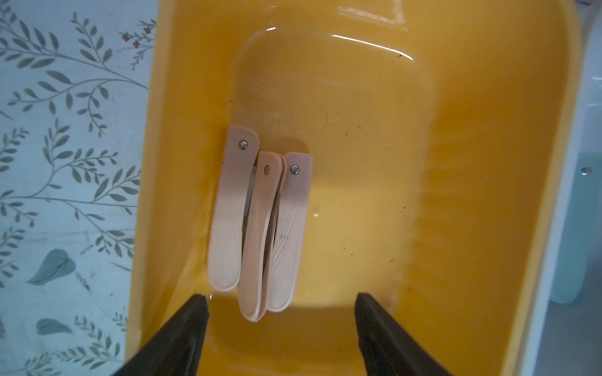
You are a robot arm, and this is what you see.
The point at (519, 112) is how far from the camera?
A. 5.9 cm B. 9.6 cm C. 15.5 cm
B

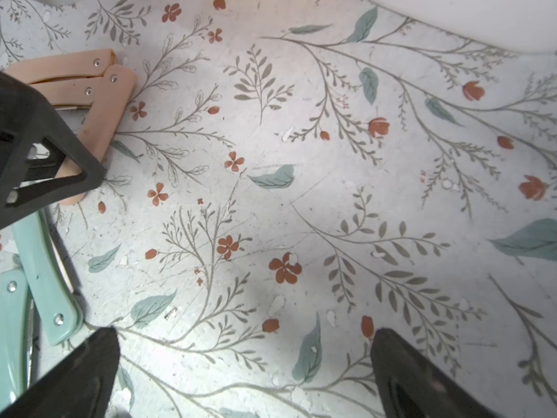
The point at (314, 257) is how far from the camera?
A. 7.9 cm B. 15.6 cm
B

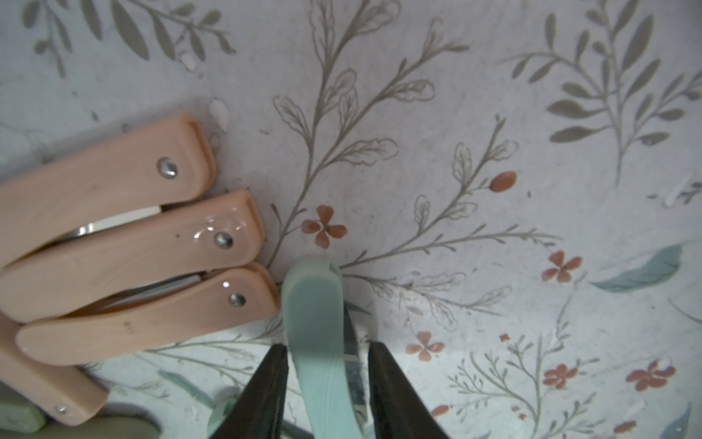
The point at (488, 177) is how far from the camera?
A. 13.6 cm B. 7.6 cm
B

